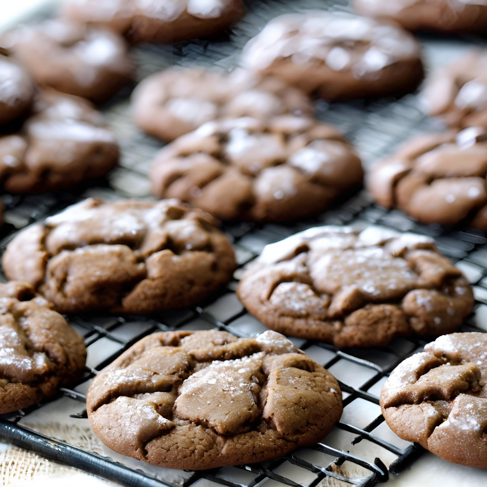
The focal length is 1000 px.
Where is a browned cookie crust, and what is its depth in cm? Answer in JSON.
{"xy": [211, 400], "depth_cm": 28.6}
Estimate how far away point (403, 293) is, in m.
0.330
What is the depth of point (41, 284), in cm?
34.9
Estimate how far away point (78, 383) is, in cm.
31.8
